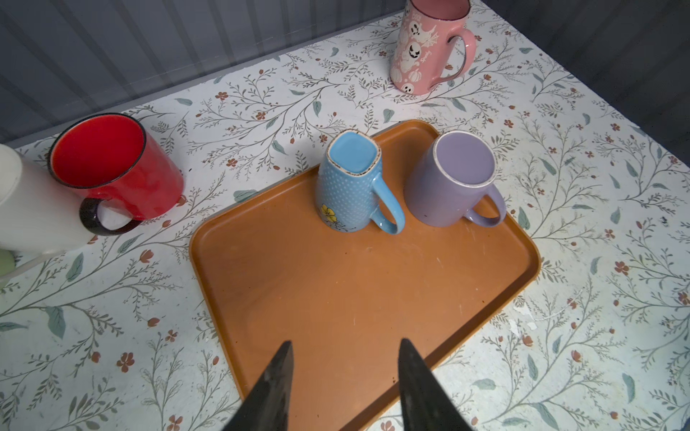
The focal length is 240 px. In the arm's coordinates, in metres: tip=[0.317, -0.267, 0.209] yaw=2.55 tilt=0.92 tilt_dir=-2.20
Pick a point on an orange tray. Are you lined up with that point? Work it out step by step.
Orange tray: at (339, 292)
Going straight down, the gripper lands at: (335, 346)
Offset right in the picture ≈ 0.005 m
Offset up in the picture ≈ 0.054 m
Picture right, in the arm's axes = (cos(yaw), sin(yaw)) = (cos(2.55), sin(2.55)) = (-0.830, 0.558)
Picture up, in the arm's axes = (-sin(yaw), cos(yaw)) = (-0.558, -0.830)
Move = offset right · picture right + offset up · picture up = 0.005 · (-0.830, 0.558) + 0.054 · (-0.558, -0.830) = (-0.034, -0.042) m
New position = tip + move = (0.317, -0.267) + (-0.034, -0.042) = (0.283, -0.309) m
Distance to move = √((-0.034)² + (-0.042)²) = 0.054 m
Lined up (within 0.02 m)? 0.054 ≥ 0.02, so no
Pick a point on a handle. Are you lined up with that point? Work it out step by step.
Handle: at (478, 219)
Going straight down, the gripper lands at: (335, 346)
Offset right in the picture ≈ 0.184 m
Offset up in the picture ≈ 0.137 m
Picture right, in the arm's axes = (cos(yaw), sin(yaw)) = (cos(2.55), sin(2.55)) = (-0.830, 0.558)
Picture up, in the arm's axes = (-sin(yaw), cos(yaw)) = (-0.558, -0.830)
Move = offset right · picture right + offset up · picture up = 0.184 · (-0.830, 0.558) + 0.137 · (-0.558, -0.830) = (-0.229, -0.011) m
New position = tip + move = (0.317, -0.267) + (-0.229, -0.011) = (0.088, -0.278) m
Distance to move = √((-0.229)² + (-0.011)²) = 0.229 m
Lined up (within 0.02 m)? 0.229 ≥ 0.02, so no
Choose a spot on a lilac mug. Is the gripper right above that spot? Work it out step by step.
Lilac mug: at (451, 178)
Going straight down, the gripper lands at: (335, 346)
Offset right in the picture ≈ 0.120 m
Offset up in the picture ≈ 0.148 m
Picture right, in the arm's axes = (cos(yaw), sin(yaw)) = (cos(2.55), sin(2.55)) = (-0.830, 0.558)
Picture up, in the arm's axes = (-sin(yaw), cos(yaw)) = (-0.558, -0.830)
Move = offset right · picture right + offset up · picture up = 0.120 · (-0.830, 0.558) + 0.148 · (-0.558, -0.830) = (-0.182, -0.056) m
New position = tip + move = (0.317, -0.267) + (-0.182, -0.056) = (0.135, -0.323) m
Distance to move = √((-0.182)² + (-0.056)²) = 0.190 m
Lined up (within 0.02 m)? 0.190 ≥ 0.02, so no
